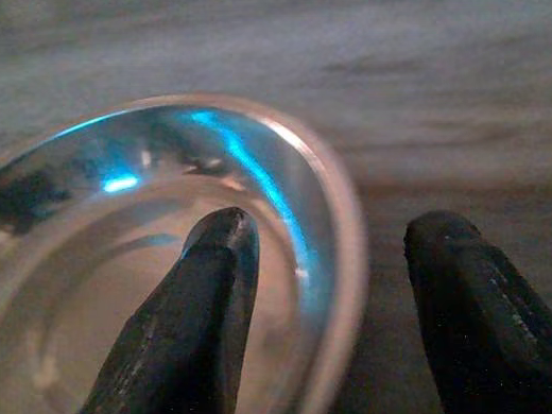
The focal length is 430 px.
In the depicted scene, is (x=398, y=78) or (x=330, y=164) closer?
(x=330, y=164)

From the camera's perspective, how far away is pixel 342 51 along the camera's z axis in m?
0.185

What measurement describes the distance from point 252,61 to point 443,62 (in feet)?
0.279

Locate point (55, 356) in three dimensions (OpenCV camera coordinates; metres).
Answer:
(-0.072, 0.049, 0.146)

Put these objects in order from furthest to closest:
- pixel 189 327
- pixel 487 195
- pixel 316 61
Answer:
pixel 316 61, pixel 487 195, pixel 189 327

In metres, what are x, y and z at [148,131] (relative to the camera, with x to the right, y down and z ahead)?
(-0.047, -0.029, 0.164)

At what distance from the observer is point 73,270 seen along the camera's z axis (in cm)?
16.6

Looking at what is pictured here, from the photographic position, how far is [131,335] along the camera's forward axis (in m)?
0.065

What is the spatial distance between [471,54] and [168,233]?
13.5cm

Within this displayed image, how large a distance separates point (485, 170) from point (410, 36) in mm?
84

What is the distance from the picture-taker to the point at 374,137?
0.146m

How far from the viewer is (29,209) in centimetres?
16.8

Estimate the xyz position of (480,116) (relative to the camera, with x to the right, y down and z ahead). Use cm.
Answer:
(6.8, -3.0, 13.8)

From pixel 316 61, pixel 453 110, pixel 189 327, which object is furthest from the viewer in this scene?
pixel 316 61

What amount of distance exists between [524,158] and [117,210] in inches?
5.74

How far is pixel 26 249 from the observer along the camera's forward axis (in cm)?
16.6

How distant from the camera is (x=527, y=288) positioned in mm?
67

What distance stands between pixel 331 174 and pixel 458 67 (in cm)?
8.2

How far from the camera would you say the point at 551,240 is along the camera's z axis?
0.101 metres

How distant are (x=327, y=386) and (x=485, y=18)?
0.547 ft

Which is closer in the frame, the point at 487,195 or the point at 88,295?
the point at 487,195

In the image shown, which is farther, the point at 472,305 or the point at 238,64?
the point at 238,64

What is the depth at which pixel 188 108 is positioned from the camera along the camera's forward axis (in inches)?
6.19
